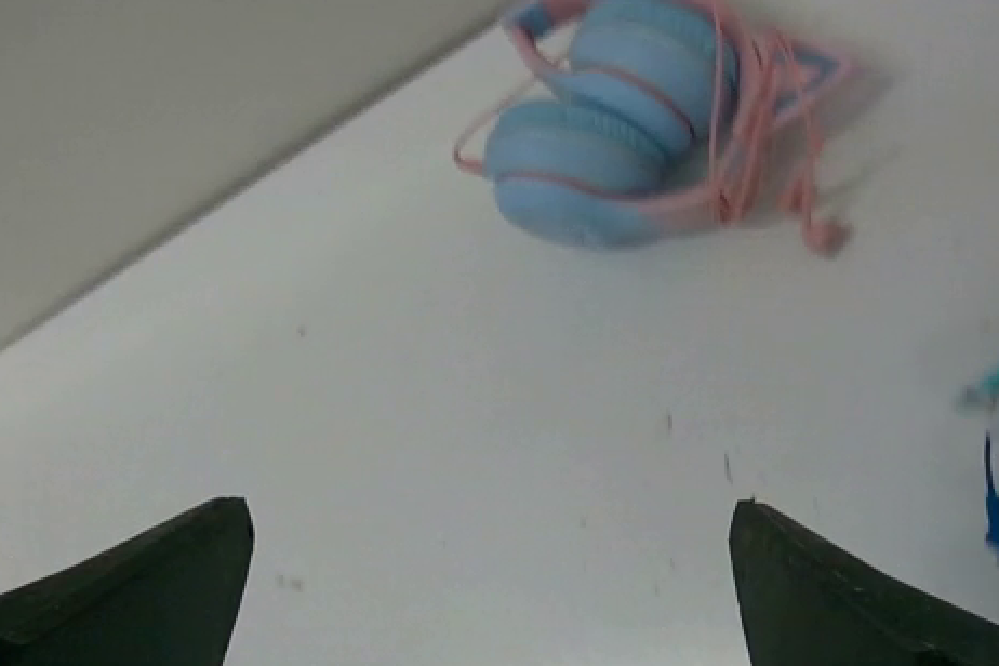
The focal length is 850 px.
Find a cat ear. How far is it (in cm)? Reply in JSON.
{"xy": [818, 68], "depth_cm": 38.8}
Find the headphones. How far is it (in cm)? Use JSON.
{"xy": [664, 85], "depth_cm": 39.0}
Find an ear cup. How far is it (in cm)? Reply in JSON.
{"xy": [651, 40], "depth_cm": 39.1}
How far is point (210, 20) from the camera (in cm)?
50.9
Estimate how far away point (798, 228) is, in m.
0.40
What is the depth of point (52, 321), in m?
0.76
